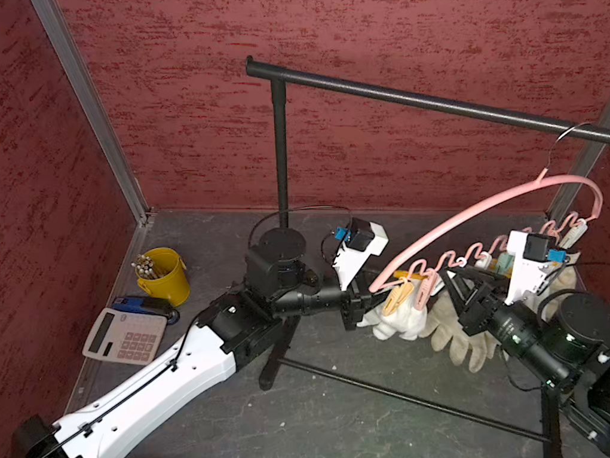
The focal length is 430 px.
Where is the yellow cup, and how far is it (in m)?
(162, 274), 0.946 m
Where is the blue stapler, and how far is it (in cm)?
(158, 307), 97.5 cm
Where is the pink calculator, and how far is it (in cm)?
(132, 332), 96.3 cm
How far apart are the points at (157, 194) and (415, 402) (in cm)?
87.7
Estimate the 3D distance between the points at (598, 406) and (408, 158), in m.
0.773
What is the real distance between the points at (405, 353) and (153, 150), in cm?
80.1
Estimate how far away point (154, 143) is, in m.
1.094
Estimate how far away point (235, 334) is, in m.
0.505
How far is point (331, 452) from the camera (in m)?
0.829
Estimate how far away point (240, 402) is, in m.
0.889
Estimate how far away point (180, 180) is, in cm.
118.5
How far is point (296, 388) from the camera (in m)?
0.910
